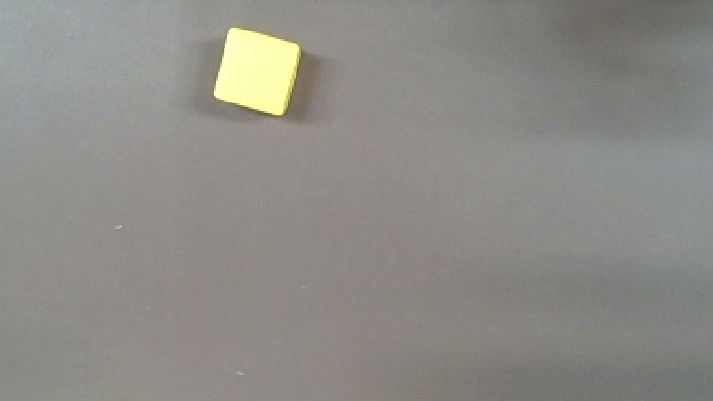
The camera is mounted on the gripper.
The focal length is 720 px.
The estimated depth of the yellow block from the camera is 0.487 m.
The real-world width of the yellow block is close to 0.049 m.
